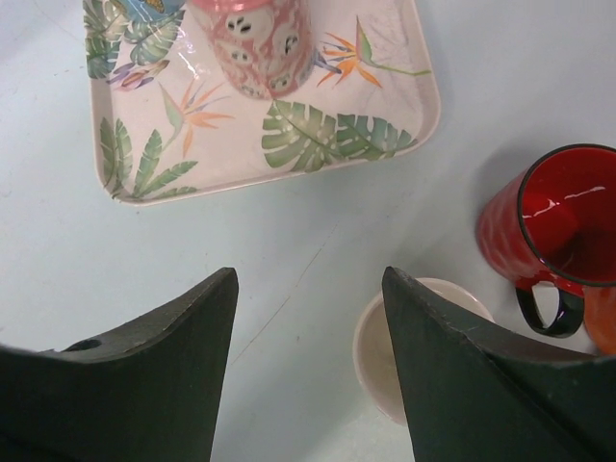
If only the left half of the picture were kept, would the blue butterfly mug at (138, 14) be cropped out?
no

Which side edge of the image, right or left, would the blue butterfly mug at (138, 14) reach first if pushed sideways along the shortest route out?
left

